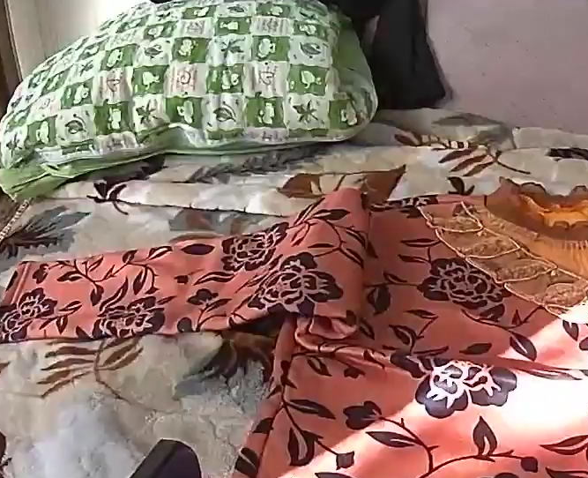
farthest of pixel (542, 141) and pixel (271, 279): Pixel (542, 141).
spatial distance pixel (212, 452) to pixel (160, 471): 24 centimetres.
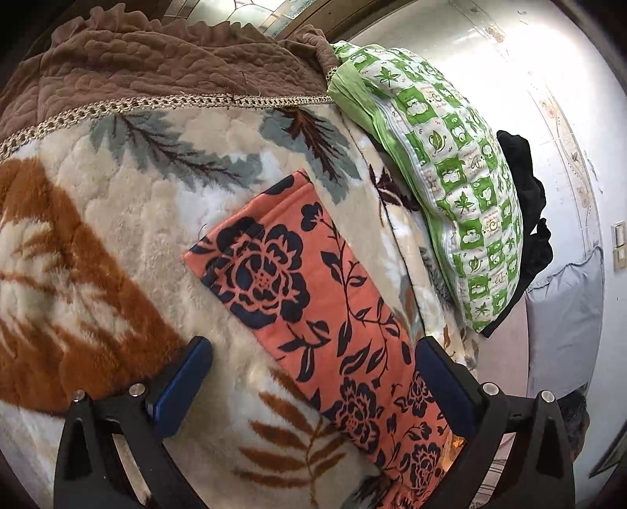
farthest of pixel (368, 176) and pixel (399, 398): Pixel (368, 176).
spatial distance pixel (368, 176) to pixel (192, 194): 23 centimetres.
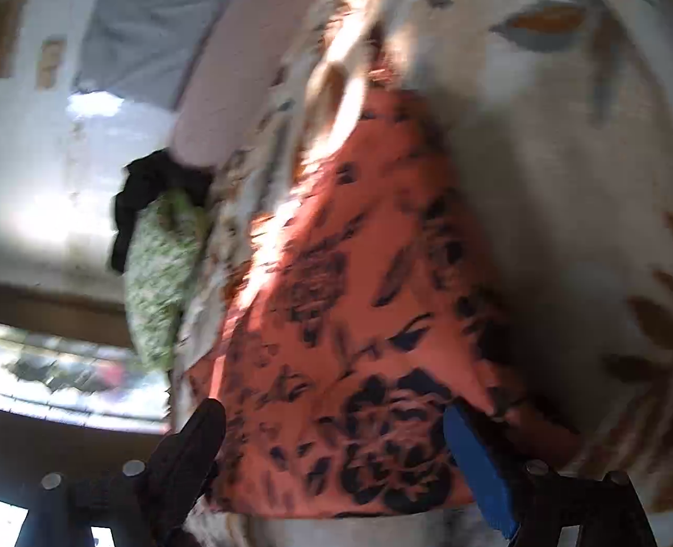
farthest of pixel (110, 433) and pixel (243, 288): Pixel (110, 433).
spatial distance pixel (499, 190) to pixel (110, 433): 142 centimetres.
